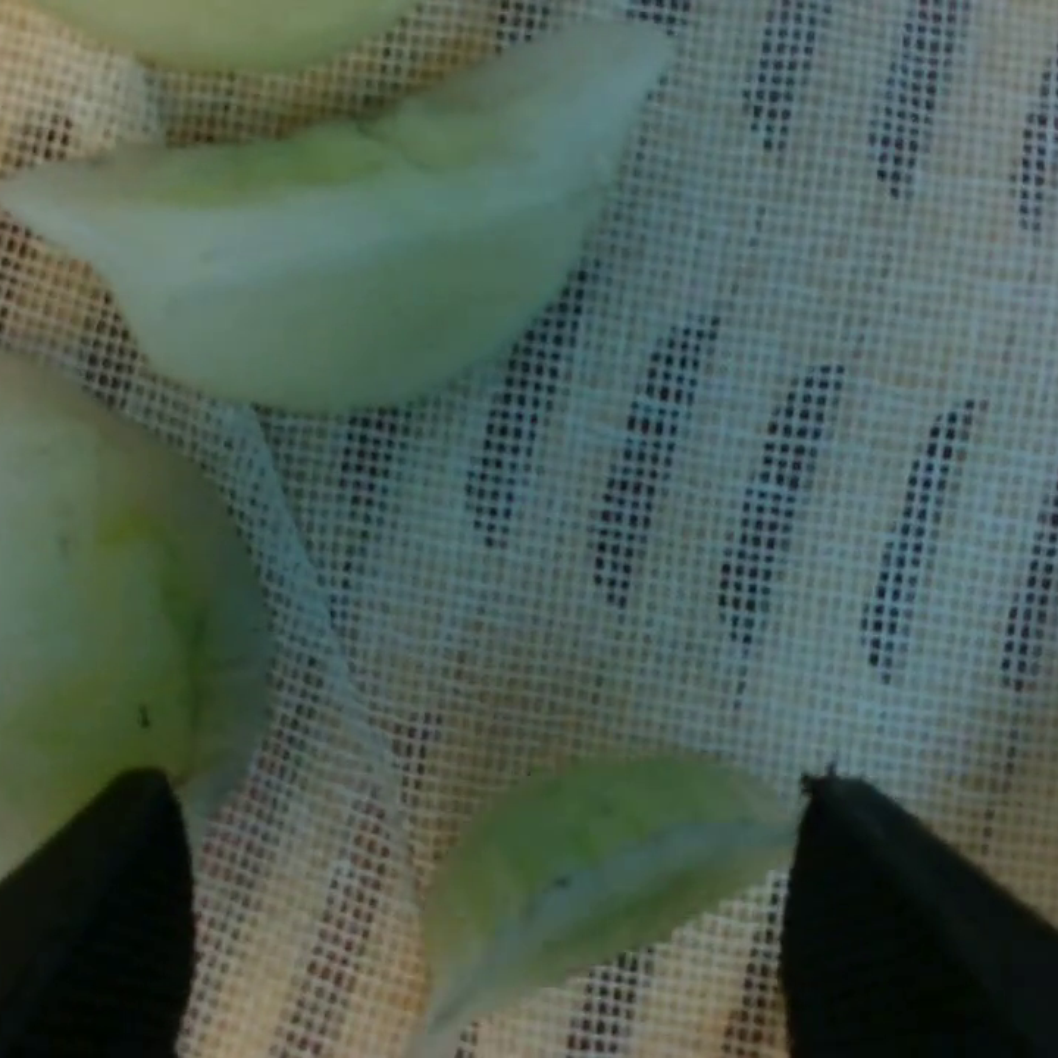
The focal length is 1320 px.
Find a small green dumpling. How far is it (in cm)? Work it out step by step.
Position in the image: (594, 867)
Edge pixels: (424, 951), (752, 776)
Size in pixels = √((752 − 424)² + (951 − 776)²) = 372 px
Actual size ≈ 3.7 cm
Depth = focal length × actual size ÷ size in pixels = 1320 × 3.7 ÷ 372 = 13.1 cm
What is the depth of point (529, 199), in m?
0.125
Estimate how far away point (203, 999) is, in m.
0.132
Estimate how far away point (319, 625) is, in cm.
13.3
